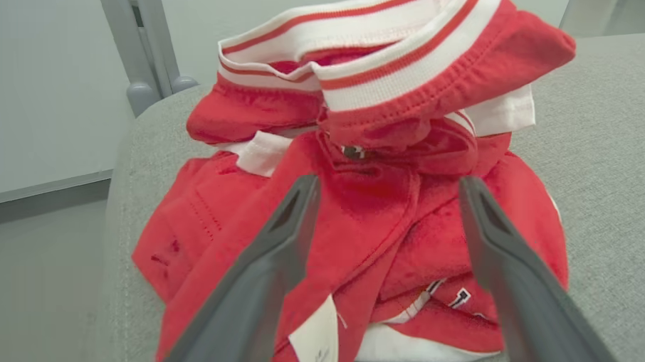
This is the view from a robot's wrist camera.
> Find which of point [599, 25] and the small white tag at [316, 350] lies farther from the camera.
The farther one is point [599, 25].
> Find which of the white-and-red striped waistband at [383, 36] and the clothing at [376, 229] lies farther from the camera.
The farther one is the clothing.
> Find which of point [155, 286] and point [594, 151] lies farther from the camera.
The farther one is point [594, 151].
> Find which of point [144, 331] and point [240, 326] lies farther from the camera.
The farther one is point [144, 331].
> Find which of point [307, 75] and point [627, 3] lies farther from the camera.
The farther one is point [627, 3].
